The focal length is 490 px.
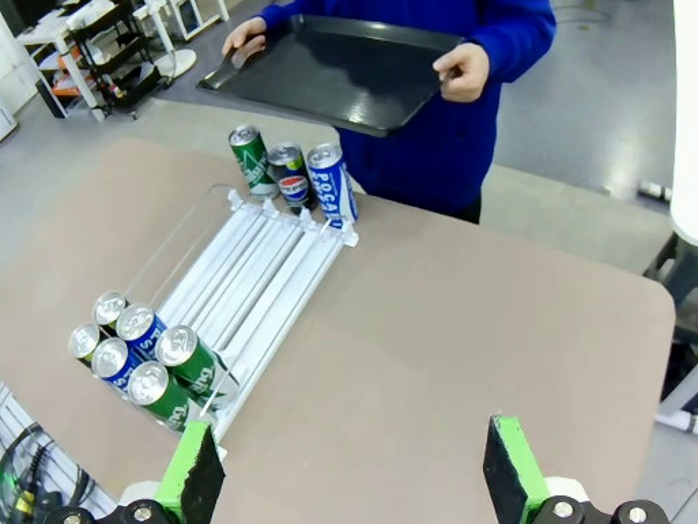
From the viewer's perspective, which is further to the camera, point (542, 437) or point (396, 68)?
point (396, 68)

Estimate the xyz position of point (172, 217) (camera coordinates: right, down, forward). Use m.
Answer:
(-0.324, -0.083, 0.870)

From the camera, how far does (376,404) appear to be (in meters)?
0.59

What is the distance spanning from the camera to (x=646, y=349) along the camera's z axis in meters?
0.55

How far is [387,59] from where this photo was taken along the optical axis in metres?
0.74

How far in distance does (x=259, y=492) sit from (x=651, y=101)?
8.390 ft

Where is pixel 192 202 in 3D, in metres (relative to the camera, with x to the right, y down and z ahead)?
(-0.288, -0.111, 0.881)

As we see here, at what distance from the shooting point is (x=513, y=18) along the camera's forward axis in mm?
684

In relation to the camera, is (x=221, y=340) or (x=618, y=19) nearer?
(x=221, y=340)

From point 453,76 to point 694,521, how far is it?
143.4 centimetres

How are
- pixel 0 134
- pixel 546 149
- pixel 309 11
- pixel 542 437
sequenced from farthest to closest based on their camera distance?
pixel 0 134
pixel 546 149
pixel 309 11
pixel 542 437

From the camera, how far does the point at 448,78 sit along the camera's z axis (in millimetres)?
646

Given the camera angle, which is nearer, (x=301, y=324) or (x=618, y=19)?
(x=301, y=324)

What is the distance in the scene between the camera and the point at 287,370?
2.102ft

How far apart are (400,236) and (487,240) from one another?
0.424ft

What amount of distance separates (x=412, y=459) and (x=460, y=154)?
1.878ft

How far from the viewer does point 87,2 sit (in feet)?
8.38

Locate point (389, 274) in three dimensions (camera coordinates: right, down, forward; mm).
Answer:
(58, 17, 701)

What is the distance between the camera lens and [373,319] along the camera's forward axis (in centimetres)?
66.3

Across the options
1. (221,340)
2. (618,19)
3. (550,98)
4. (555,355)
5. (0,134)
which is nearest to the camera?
(555,355)

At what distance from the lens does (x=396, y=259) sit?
2.347 ft

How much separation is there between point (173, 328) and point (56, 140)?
314.9cm

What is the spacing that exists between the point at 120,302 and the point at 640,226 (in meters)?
1.84
